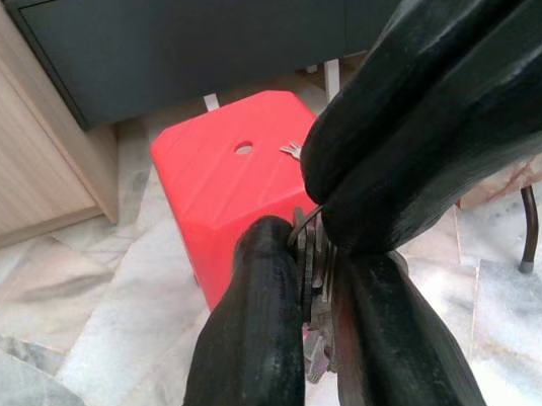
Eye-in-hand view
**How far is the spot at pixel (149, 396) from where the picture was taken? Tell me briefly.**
845 mm from the camera.

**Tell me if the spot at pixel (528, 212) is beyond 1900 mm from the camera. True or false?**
False.

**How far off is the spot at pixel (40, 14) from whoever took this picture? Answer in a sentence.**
It's 941 mm away.

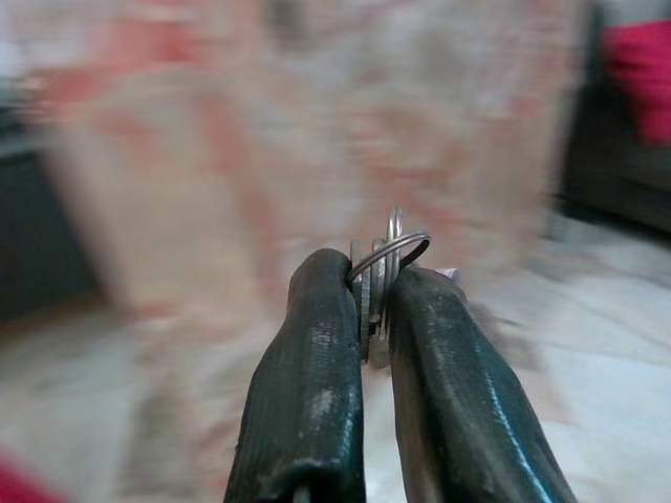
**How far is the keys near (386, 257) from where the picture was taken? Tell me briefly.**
89 mm from the camera.

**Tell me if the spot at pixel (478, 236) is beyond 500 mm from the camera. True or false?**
True.

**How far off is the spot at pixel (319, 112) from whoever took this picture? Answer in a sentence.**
It's 435 mm away.

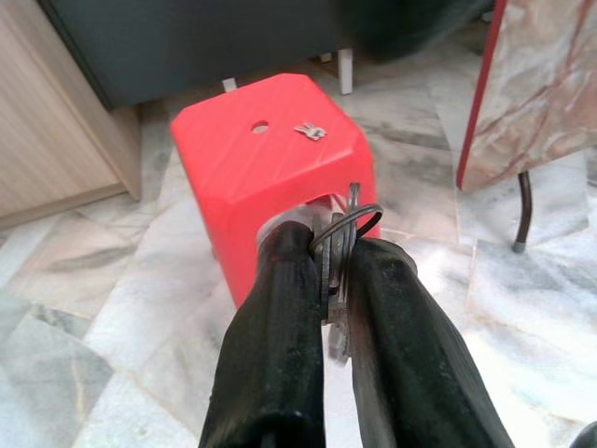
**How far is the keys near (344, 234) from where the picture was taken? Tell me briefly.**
85 mm from the camera.

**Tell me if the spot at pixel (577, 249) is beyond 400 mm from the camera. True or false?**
True.

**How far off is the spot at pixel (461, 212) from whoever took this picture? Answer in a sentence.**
It's 1017 mm away.

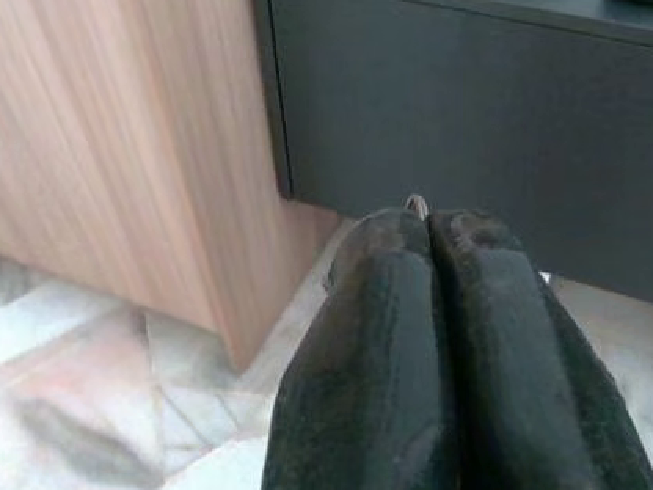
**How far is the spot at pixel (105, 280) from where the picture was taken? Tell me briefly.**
942 mm from the camera.

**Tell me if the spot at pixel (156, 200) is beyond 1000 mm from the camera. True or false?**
False.

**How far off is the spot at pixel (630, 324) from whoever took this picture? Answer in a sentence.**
It's 985 mm away.

